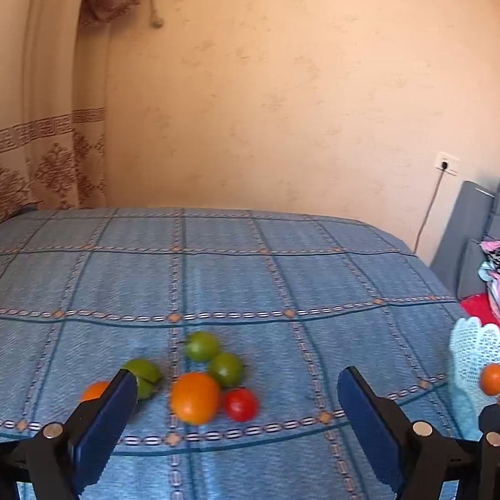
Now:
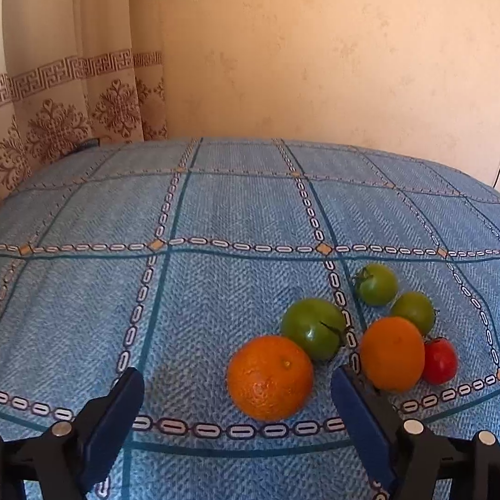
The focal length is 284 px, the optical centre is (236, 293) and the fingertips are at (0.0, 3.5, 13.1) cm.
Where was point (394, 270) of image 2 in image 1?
[230, 333]
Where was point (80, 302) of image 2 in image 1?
[9, 352]
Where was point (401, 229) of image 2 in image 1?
[252, 295]
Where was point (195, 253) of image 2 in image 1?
[80, 322]
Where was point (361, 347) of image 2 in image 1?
[174, 392]
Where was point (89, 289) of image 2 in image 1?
[15, 343]
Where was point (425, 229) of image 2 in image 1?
[279, 293]
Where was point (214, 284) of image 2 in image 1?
[89, 345]
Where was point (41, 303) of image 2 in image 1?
out of view
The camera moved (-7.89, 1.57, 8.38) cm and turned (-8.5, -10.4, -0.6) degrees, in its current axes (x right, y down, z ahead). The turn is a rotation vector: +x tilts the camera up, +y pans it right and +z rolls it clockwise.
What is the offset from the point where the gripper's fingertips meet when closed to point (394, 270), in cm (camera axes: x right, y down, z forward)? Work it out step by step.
In image 1: (230, 333)
Lens distortion: too large to triangulate
Depth by eye: about 19.8 cm
Right of the camera: about 12.4 cm
Down from the camera: about -1.8 cm
From the fingertips = (right, down, depth) - fingertips = (12.4, -1.8, 19.8) - (0.0, 3.5, 13.1) = (12.4, -5.3, 6.7) cm
Between the fingers? no
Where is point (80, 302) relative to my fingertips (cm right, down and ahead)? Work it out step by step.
In image 1: (9, 352)
Lens distortion: too large to triangulate
Depth by eye: about 16.7 cm
Right of the camera: about -10.3 cm
Down from the camera: about 0.6 cm
From the fingertips = (right, down, depth) - fingertips = (-10.3, 0.6, 16.7) - (0.0, 3.5, 13.1) = (-10.3, -2.9, 3.6) cm
Between the fingers? no
